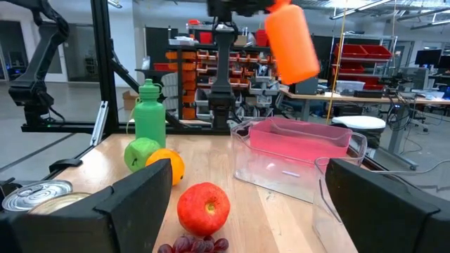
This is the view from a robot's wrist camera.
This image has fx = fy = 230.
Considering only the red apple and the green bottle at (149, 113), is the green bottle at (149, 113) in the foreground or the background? The background.
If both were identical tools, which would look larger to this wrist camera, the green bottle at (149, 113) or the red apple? The red apple.
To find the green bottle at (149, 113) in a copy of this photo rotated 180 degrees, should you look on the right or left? Right.
